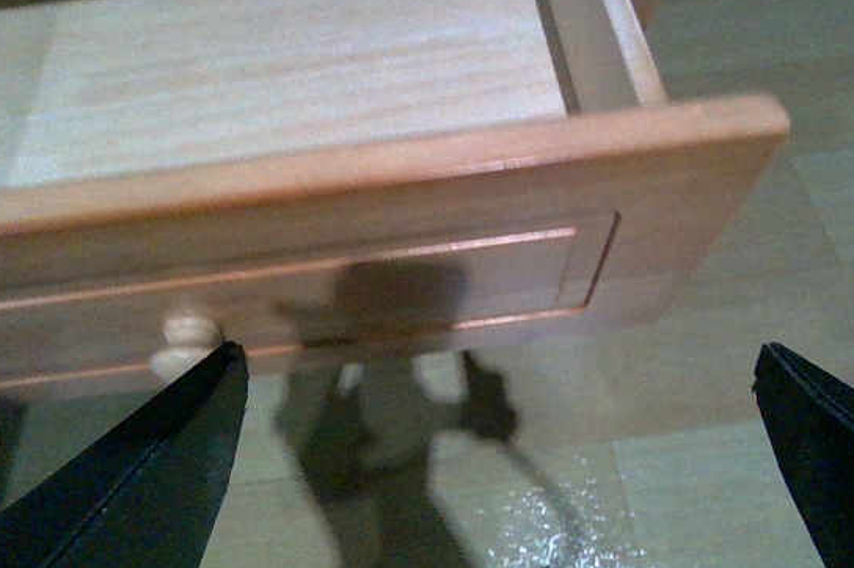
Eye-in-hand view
- Relative to where the hand is now, is the open drawer at <354, 182> left or right?
A: right
B: left
- B: left
- Tell me how much farther the gripper must advance to line up with the open drawer at <354, 182>.
A: 11 cm
B: 7 cm
- B: 7 cm
